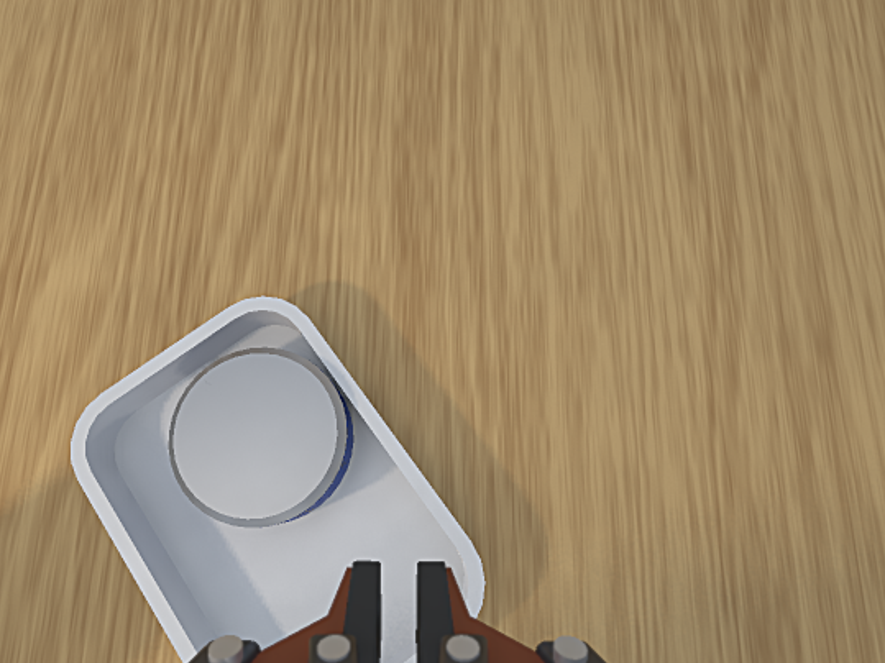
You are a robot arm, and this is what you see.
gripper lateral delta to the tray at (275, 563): 6.3 centimetres to the left
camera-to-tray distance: 28.3 centimetres
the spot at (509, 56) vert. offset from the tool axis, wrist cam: 16.6 centimetres up
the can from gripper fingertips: 17.2 centimetres
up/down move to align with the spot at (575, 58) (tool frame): 16.5 centimetres up
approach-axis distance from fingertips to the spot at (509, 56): 29.5 centimetres
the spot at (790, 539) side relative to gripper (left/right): Right
